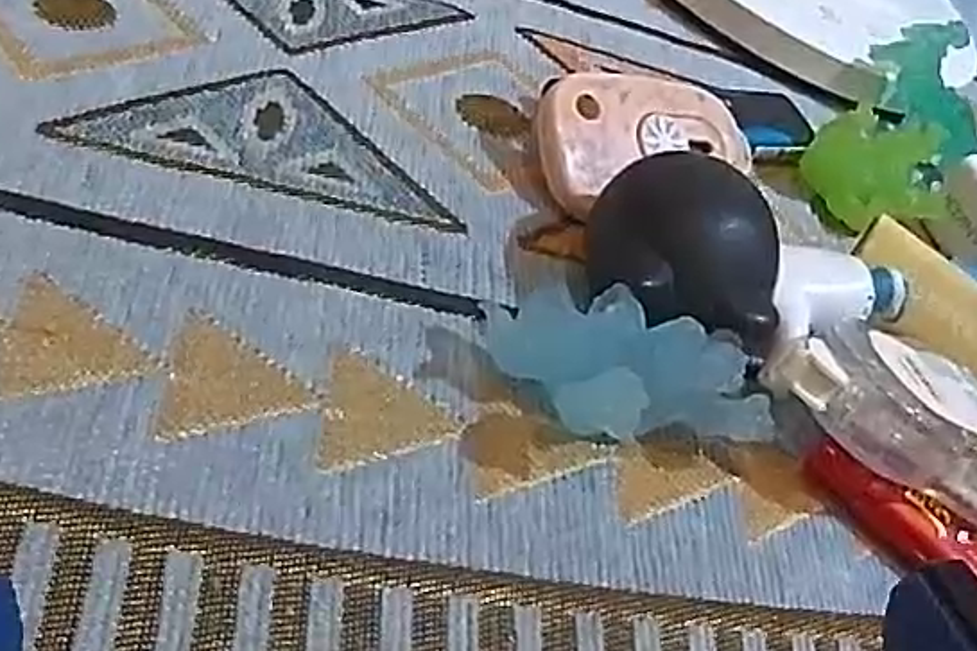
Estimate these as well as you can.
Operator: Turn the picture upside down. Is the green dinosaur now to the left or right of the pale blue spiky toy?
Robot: left
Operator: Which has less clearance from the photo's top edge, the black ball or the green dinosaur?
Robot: the green dinosaur
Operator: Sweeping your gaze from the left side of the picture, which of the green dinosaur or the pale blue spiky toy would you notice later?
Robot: the green dinosaur
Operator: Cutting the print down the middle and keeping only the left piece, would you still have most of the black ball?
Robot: no
